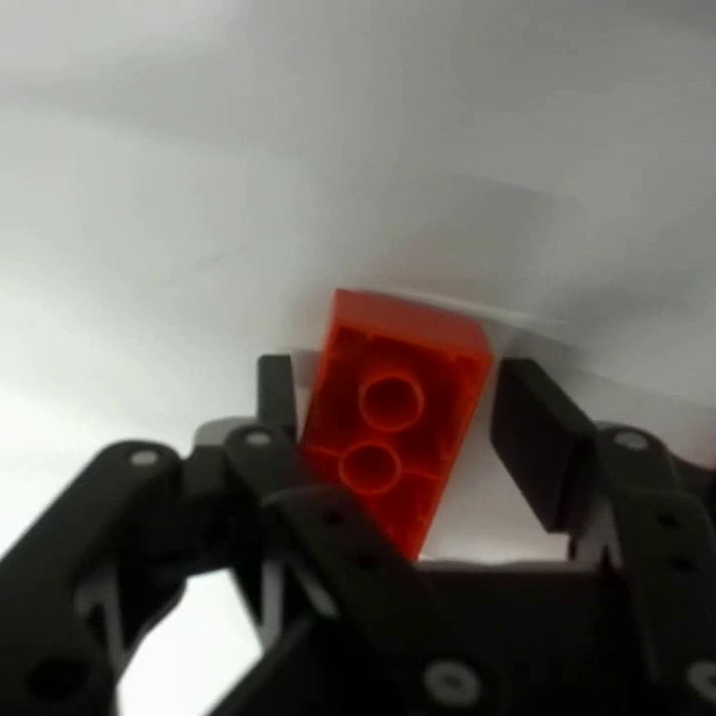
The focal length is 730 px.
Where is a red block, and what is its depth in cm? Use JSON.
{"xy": [407, 356], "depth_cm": 14.8}
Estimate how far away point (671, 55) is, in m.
0.135
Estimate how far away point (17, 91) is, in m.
0.153
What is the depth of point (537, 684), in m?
0.078
